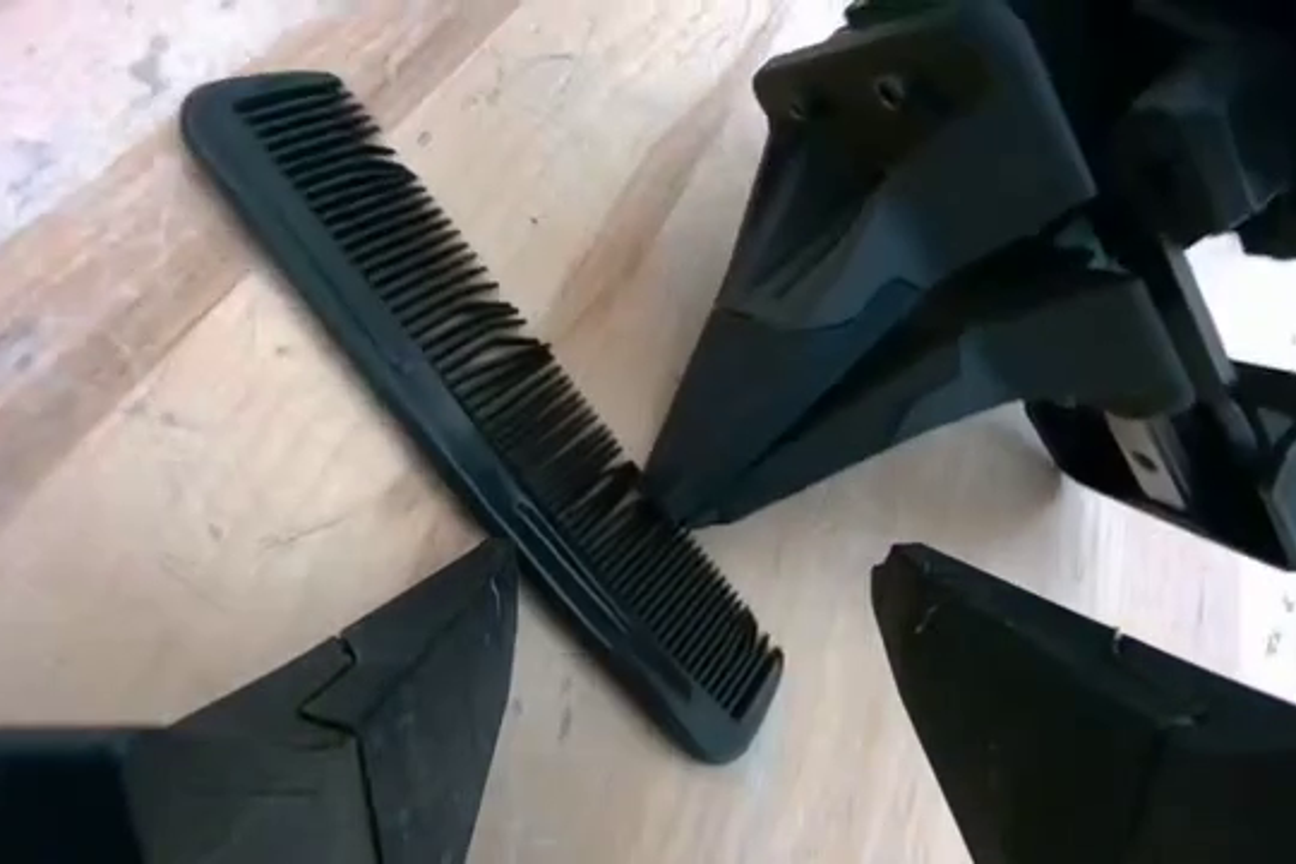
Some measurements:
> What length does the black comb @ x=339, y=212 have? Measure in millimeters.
127 millimeters
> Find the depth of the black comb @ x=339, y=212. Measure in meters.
0.117 meters
